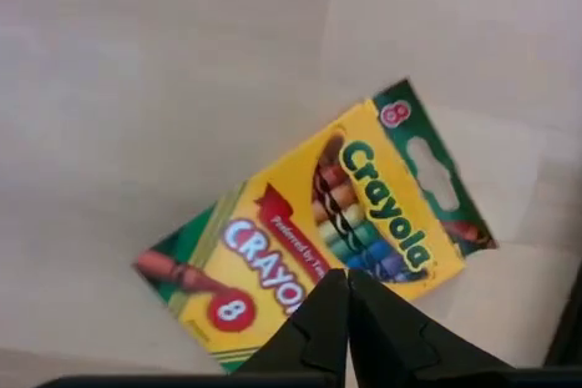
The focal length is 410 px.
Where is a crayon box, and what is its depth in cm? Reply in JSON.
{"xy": [358, 205], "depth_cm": 14.4}
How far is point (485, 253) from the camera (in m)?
0.16
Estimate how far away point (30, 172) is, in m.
0.14
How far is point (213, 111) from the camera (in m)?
0.14
